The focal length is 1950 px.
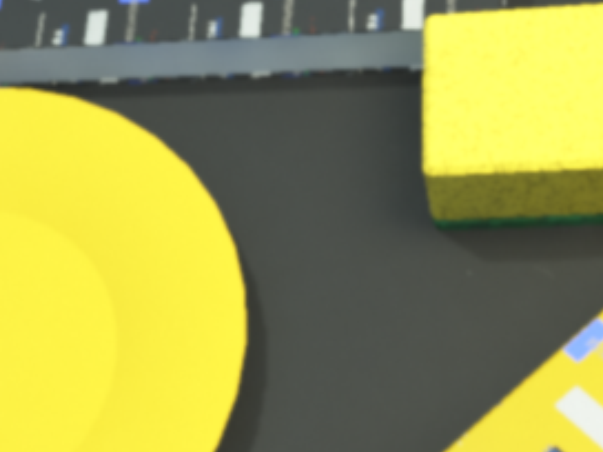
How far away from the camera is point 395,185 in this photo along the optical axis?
646mm

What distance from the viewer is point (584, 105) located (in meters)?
0.607

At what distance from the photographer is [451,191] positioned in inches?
24.12

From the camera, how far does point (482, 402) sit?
1.973 feet

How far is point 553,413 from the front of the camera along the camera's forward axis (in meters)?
0.520

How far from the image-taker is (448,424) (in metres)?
0.599

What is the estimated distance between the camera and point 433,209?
0.624 m
